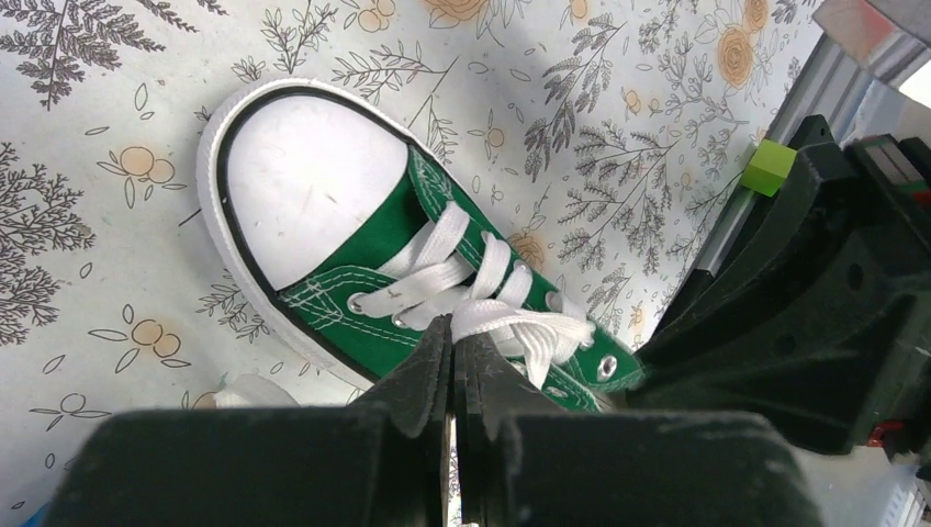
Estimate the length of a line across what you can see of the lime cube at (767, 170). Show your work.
Real span ≈ 3.6 cm
Opposite edges: (756, 192), (780, 145)
Span in pixels = √((780 − 756)² + (192 − 145)²) = 53 px
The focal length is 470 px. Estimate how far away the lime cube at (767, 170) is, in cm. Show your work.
Distance = focal length × real span / span in pixels = 470 × 3.6 / 53 = 31.9 cm
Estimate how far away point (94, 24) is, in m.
0.154
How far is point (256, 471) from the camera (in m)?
0.030
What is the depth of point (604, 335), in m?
0.181
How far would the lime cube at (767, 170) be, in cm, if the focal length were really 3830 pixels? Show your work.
Distance = focal length × real span / span in pixels = 3830 × 3.6 / 53 = 260.2 cm
